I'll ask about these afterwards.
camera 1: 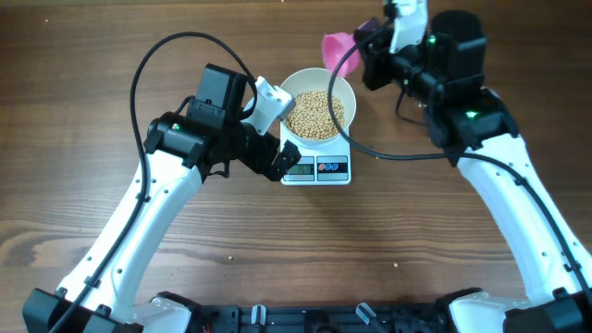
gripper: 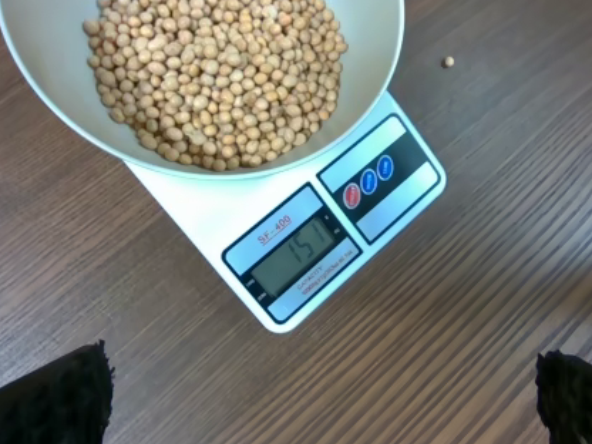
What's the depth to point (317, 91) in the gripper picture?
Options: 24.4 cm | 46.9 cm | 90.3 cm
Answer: 24.4 cm
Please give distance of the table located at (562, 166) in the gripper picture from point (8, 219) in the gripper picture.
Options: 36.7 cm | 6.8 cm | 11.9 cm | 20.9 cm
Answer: 36.7 cm
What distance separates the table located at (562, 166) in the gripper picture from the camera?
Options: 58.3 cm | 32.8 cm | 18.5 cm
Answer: 32.8 cm
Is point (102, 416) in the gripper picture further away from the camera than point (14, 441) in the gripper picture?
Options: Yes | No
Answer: Yes
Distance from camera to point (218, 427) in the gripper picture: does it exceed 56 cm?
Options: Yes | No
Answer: No
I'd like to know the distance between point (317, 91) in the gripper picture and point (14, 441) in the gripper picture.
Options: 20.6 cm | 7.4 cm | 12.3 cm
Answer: 20.6 cm
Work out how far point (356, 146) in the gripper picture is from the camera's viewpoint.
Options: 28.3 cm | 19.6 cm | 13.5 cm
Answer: 28.3 cm
